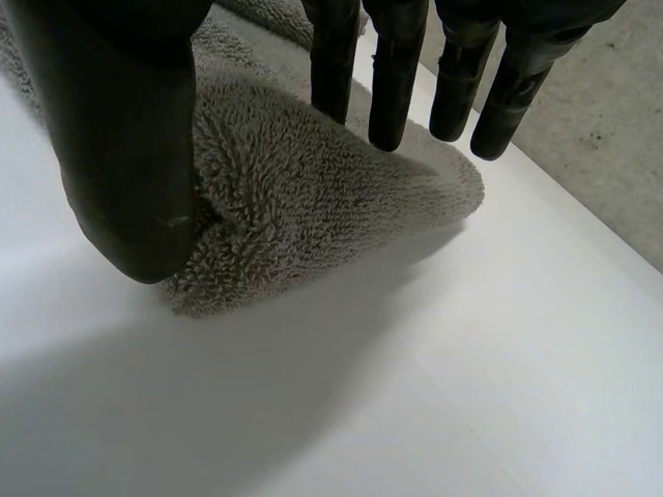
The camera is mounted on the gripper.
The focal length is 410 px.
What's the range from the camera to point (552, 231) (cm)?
39.0 centimetres
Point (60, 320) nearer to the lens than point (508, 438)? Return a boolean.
true
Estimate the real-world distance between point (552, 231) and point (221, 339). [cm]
36.5 centimetres
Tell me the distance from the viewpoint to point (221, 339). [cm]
12.9 centimetres
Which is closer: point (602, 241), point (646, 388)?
point (646, 388)
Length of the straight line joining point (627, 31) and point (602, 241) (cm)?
28.1 centimetres
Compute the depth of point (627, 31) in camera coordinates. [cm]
52.1 centimetres
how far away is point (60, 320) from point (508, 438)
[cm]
16.3 centimetres
